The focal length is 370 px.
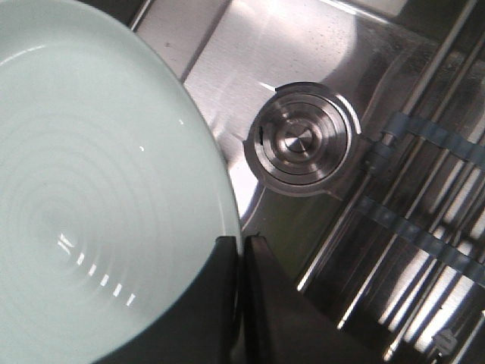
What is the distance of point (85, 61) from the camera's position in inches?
5.59

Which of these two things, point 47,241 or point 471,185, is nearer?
point 47,241

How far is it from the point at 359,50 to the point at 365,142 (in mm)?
111

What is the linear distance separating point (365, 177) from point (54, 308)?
8.40 inches

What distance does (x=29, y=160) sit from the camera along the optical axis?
15.6 centimetres

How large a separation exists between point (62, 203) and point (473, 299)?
10.45 inches

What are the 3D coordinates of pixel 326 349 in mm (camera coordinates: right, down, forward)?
(14, 30, 62)

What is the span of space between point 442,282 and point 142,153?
0.231 m

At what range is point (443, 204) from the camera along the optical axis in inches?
10.54

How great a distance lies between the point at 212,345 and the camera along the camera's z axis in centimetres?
6.2

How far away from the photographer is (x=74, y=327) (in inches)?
6.02

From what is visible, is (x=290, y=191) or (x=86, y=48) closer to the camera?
(x=86, y=48)

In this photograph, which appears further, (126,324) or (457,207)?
(457,207)

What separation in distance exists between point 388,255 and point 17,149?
243mm

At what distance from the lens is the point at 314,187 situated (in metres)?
0.431

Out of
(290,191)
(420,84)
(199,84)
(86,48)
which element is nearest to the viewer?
(86,48)

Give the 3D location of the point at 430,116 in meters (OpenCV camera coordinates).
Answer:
(0.138, -0.040, 0.279)

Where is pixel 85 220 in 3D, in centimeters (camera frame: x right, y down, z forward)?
(-6.3, 2.0, 15.0)

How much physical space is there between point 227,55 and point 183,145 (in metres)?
0.375

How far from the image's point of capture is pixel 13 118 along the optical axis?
0.158 metres

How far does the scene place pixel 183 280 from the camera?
13.8cm

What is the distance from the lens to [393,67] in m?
0.430

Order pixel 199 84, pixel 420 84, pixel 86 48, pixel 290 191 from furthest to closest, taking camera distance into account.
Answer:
pixel 199 84 > pixel 290 191 > pixel 420 84 > pixel 86 48
